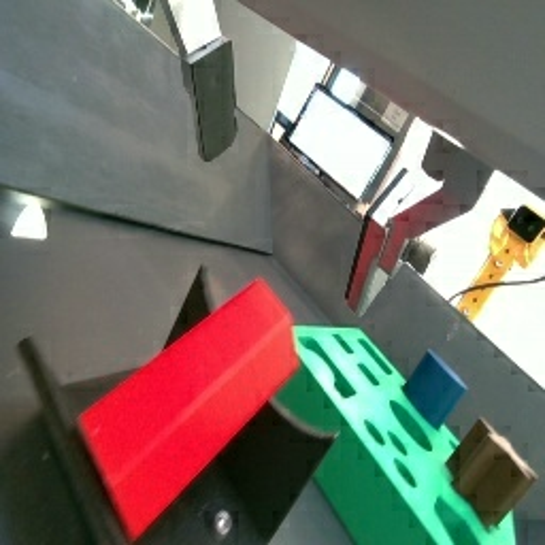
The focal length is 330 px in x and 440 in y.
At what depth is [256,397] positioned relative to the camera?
167 millimetres

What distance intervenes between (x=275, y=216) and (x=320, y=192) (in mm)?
97

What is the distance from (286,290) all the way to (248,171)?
0.186m

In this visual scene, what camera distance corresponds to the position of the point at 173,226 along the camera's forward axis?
0.439 metres

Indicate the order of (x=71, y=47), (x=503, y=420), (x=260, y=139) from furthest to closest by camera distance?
1. (x=260, y=139)
2. (x=503, y=420)
3. (x=71, y=47)

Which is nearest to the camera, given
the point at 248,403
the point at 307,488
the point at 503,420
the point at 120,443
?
the point at 120,443

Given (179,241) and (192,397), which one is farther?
(179,241)

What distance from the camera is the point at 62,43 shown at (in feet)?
1.094

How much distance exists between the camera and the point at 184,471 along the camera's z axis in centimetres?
14.4

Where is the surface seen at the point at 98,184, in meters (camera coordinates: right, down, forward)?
(-0.177, -0.070, 0.348)

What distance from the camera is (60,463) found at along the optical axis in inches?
6.38

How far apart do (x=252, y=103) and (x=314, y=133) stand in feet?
4.832

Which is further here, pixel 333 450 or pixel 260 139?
pixel 260 139

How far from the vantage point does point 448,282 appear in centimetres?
267.1

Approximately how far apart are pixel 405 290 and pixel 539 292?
2801 millimetres

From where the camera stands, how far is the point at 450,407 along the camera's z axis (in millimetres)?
384

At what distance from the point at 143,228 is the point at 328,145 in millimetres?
2392

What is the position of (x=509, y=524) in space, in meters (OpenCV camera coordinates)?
(0.241, 0.187, 0.326)

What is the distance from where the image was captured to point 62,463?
163 mm

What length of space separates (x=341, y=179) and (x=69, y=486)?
8.334 feet

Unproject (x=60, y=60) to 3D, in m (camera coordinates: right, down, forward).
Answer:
(-0.206, -0.159, 0.329)

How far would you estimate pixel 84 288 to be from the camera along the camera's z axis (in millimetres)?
261

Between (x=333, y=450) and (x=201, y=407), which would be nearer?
(x=201, y=407)
